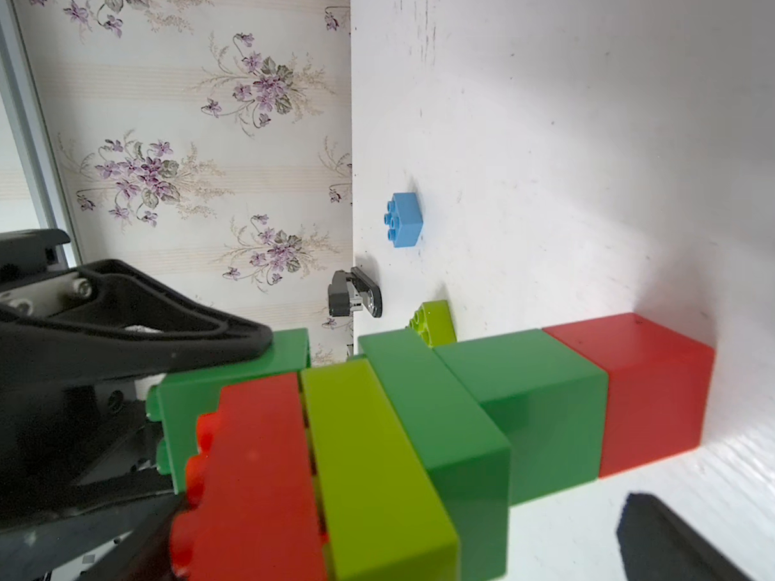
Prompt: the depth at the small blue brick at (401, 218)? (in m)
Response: 0.346 meters

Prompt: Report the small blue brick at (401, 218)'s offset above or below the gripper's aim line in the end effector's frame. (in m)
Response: 0.030 meters down

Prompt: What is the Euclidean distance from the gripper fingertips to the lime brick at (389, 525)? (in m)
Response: 0.032 meters

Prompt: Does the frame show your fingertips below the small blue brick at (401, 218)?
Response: yes

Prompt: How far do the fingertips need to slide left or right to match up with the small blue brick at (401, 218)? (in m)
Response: 0.008 meters left

